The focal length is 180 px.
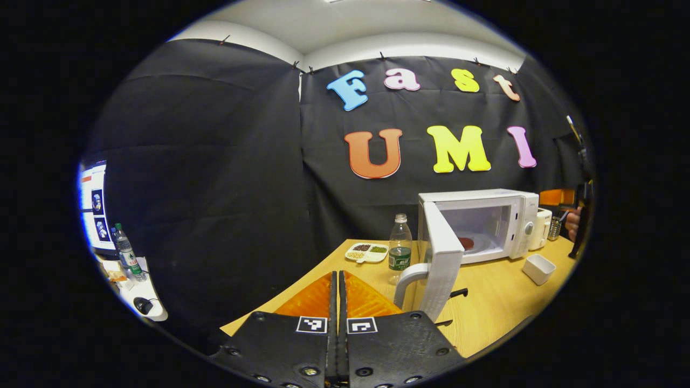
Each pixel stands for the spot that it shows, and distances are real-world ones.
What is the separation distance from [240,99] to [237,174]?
0.434 meters

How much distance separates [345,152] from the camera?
89.9cm

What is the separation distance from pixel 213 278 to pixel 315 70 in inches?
61.67

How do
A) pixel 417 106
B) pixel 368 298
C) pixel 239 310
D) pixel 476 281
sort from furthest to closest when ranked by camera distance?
pixel 417 106 → pixel 239 310 → pixel 476 281 → pixel 368 298

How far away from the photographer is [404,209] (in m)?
0.812

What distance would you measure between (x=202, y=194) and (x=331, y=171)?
0.643 meters

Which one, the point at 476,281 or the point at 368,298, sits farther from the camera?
the point at 476,281

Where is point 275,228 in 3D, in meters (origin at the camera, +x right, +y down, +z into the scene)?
(-0.318, 0.171, 0.758)

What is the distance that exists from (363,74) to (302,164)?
0.805 metres

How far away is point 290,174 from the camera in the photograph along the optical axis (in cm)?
83.9

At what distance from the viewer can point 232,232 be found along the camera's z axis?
0.607 m

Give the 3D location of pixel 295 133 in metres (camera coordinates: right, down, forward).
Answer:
(-0.261, -0.394, 0.867)

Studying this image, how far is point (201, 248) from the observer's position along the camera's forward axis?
491 millimetres

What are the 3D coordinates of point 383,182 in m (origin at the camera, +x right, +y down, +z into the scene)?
(0.205, -0.076, 0.843)

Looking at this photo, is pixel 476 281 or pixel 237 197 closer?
pixel 476 281

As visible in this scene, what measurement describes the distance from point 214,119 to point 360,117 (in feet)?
2.506

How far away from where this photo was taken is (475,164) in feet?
2.275

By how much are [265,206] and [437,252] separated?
0.752 meters

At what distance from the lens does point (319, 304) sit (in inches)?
3.50

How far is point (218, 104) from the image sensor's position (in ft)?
1.713

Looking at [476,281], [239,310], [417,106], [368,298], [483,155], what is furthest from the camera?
[417,106]

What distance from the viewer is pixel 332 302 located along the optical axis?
0.091 m
